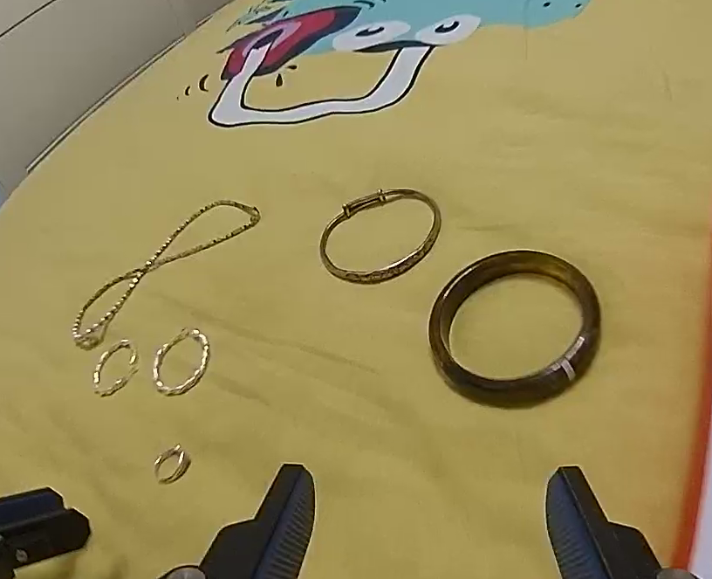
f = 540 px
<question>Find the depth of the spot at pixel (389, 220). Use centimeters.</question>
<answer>About 30.2 centimeters</answer>
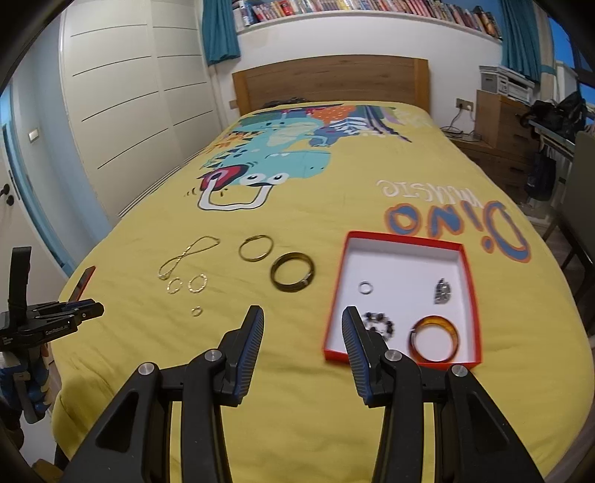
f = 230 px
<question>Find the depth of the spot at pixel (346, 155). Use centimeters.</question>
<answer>About 74.2 centimeters</answer>
